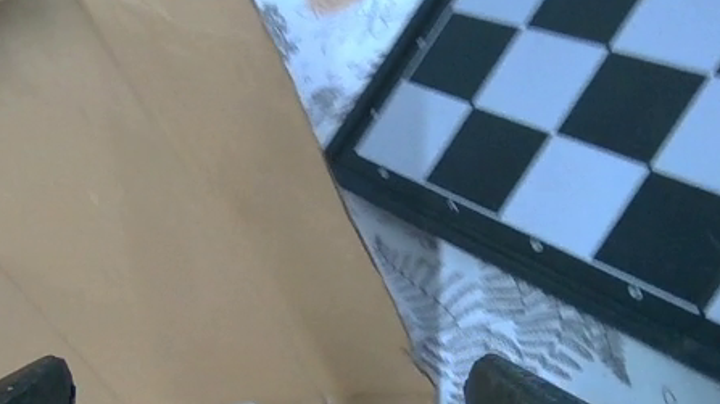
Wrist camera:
Prompt: Keeping the chessboard at <648, 118> where it is, which way must the box at <26, 185> be moved to reach it, right or left?
Response: right

Prompt: Which vertical direction in the image is the chessboard at <648, 118> from the box at <26, 185>? Answer up or down.
Response: up

Prompt: Advancing 0.2m: do the gripper fingertips stop short of the chessboard at <648, 118>?
Response: no

